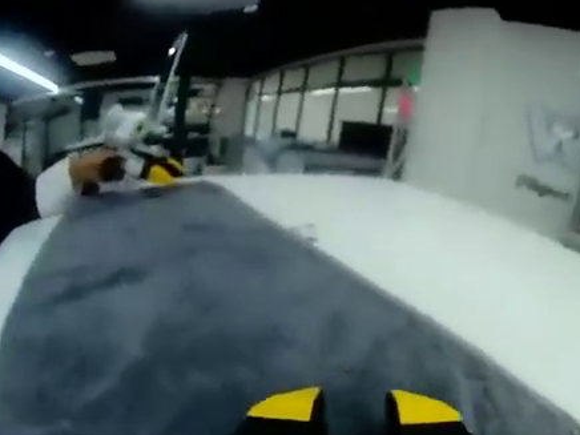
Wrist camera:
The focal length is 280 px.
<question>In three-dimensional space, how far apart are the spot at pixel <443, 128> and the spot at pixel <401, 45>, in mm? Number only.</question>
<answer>1664</answer>
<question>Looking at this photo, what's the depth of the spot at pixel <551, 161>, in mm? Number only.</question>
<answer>1526</answer>
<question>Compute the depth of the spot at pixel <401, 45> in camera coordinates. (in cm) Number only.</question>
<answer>306.9</answer>
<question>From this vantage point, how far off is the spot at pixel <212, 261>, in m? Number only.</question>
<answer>0.253</answer>
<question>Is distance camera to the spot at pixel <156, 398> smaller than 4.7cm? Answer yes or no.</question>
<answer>no</answer>
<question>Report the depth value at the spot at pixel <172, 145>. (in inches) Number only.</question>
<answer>29.7</answer>
